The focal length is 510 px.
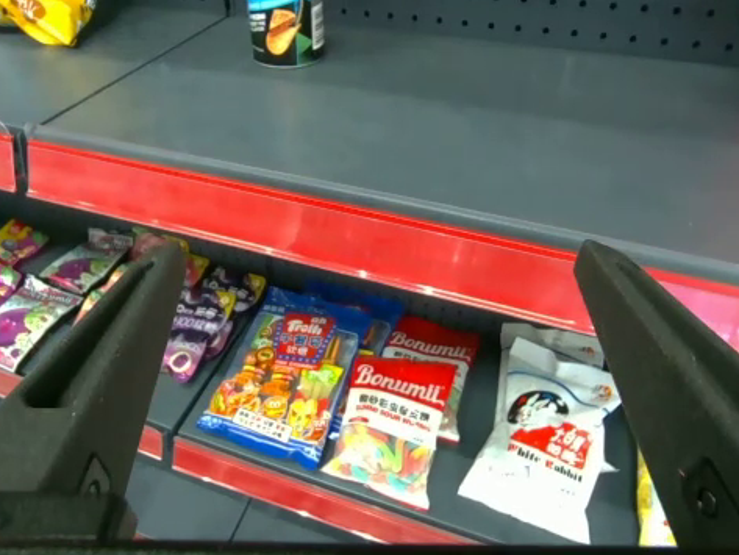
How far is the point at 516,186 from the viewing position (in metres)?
0.298

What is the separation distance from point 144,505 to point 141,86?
795 millimetres

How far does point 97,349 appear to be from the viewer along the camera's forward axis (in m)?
0.085

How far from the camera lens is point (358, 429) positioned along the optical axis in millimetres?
608

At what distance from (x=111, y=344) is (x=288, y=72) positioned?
0.386 metres

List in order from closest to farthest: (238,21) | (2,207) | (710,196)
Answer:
(710,196) < (238,21) < (2,207)

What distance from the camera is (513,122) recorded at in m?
0.363

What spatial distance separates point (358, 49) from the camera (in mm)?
469

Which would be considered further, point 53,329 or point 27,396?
point 53,329

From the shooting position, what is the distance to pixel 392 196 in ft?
0.925

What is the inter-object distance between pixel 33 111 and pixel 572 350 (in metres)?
0.663

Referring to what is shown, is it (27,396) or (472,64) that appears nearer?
(27,396)

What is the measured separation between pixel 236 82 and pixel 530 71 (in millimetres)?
243

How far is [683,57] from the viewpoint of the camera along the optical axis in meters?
0.460

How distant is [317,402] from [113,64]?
1.396ft

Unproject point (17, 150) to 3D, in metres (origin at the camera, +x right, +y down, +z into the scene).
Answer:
(-0.246, -0.089, 0.344)

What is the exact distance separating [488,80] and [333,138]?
16.1 cm

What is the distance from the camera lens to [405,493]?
0.574 metres

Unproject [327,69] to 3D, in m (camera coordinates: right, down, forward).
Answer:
(-0.036, -0.175, 0.432)

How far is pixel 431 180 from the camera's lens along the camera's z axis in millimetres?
298

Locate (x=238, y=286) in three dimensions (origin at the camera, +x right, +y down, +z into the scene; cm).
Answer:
(-20.5, 1.6, 79.1)

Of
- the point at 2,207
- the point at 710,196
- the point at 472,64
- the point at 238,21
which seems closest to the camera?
the point at 710,196

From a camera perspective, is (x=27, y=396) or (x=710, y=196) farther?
(x=710, y=196)
